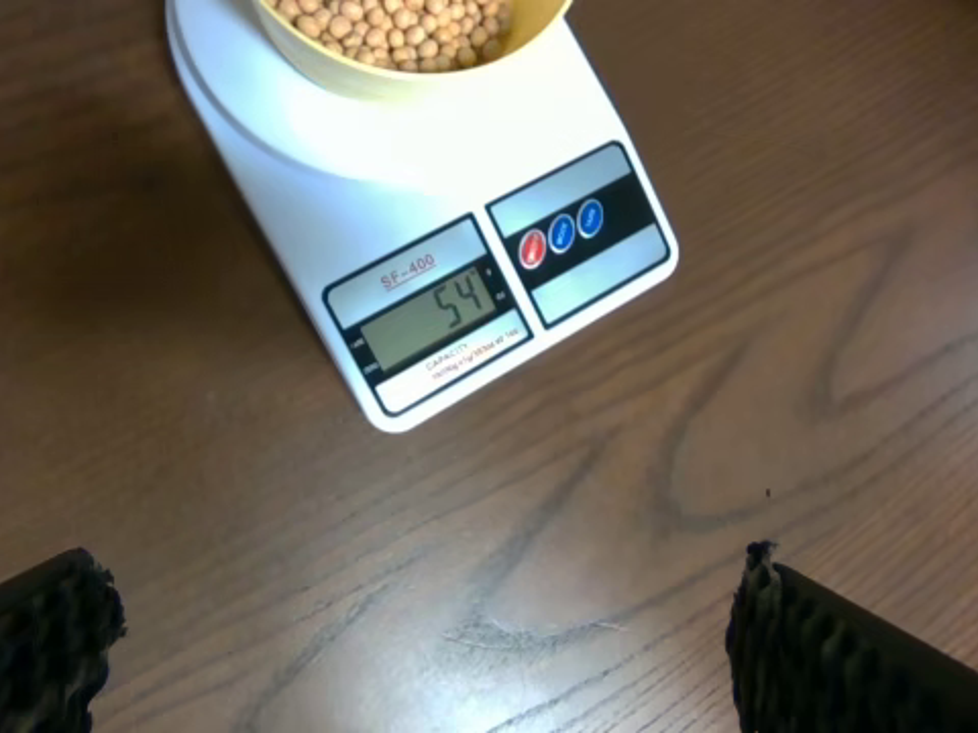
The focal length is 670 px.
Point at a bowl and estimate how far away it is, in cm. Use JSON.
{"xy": [349, 78], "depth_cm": 19.8}
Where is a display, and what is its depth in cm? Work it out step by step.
Location: (453, 304)
Opposite edges: (372, 348), (484, 287)
Span in the image = sqrt((484 - 372)^2 + (348 - 287)^2) = 128 px
Physical span ≈ 5.0 cm
Depth = focal length * physical span / span in the image = 670 * 5.0 / 128 = 26.2 cm
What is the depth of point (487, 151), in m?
0.26
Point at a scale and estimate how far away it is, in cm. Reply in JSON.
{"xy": [457, 210], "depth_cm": 25.5}
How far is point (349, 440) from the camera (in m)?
0.26
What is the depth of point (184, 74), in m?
0.24
